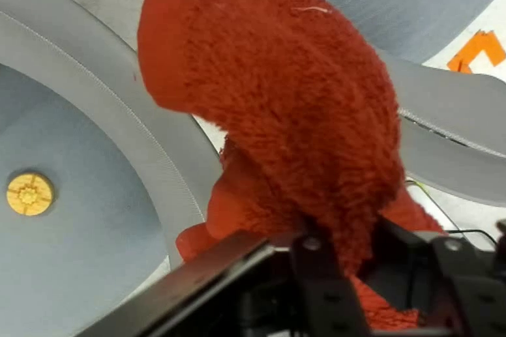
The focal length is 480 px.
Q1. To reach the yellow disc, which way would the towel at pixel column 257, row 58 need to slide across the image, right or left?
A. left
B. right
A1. A. left

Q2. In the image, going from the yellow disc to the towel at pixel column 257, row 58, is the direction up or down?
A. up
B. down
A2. A. up

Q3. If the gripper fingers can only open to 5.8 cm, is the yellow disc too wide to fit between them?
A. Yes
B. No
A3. A. Yes

